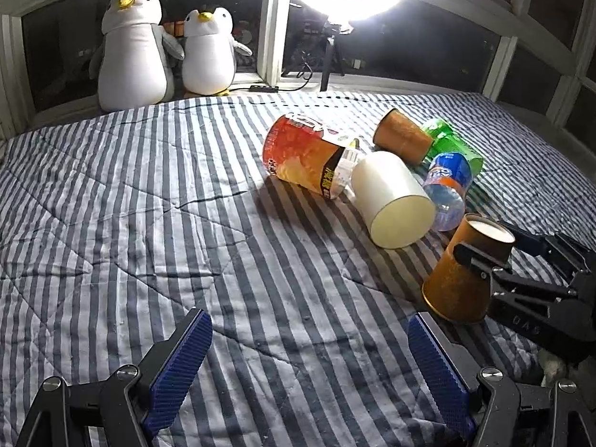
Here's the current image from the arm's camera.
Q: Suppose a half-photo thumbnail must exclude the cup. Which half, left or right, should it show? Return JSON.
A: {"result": "left"}
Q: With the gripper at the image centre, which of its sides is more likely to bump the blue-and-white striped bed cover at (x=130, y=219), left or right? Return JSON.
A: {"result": "left"}
